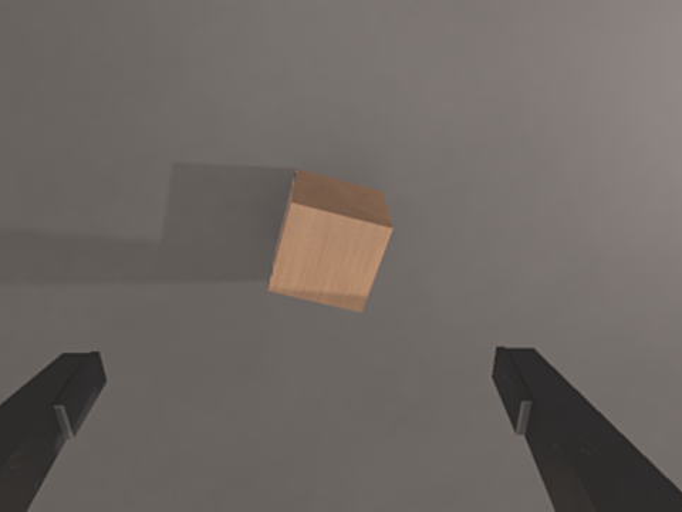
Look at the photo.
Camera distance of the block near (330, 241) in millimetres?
That's 140 millimetres.
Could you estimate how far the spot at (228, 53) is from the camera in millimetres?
The spot at (228, 53) sits about 143 millimetres away.
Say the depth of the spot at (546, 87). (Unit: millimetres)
Roughly 150 millimetres from the viewpoint.
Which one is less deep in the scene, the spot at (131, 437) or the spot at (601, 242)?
The spot at (601, 242) sits closer.
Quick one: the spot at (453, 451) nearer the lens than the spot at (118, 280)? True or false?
false
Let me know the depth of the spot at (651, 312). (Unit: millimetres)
Maybe 188 millimetres.
